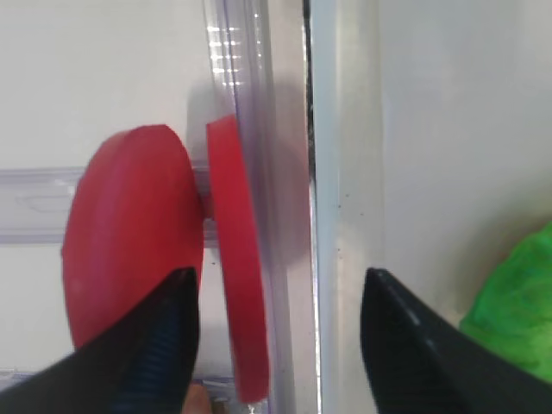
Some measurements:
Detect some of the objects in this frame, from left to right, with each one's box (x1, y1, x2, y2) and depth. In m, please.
1. clear plastic container: [0, 0, 293, 412]; 0.161 m
2. red rounded object: [62, 125, 204, 348]; 0.106 m
3. red rounded object: [207, 116, 269, 403]; 0.096 m
4. clear plastic container: [311, 0, 552, 413]; 0.153 m
5. green object: [460, 223, 552, 383]; 0.157 m

